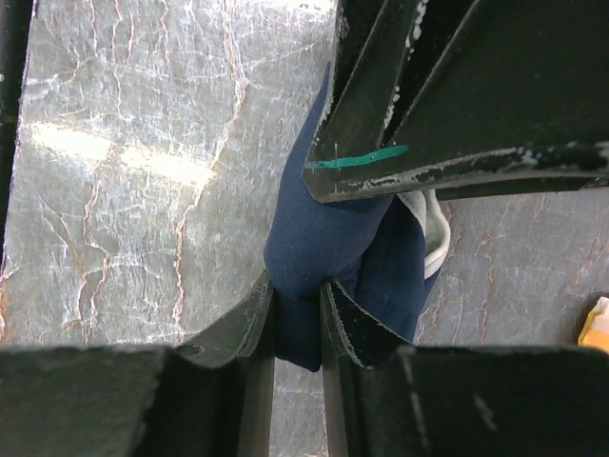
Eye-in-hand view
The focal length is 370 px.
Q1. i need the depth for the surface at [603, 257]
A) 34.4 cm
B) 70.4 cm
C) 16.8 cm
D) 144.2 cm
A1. C

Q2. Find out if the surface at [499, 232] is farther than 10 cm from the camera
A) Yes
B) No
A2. A

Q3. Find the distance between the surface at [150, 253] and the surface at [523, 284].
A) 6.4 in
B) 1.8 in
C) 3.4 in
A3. A

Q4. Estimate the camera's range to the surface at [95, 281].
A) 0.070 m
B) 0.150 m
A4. B

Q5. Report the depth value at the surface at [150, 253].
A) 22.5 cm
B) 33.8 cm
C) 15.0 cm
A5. C

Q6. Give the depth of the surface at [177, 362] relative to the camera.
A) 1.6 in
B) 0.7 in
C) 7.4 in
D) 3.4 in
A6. A

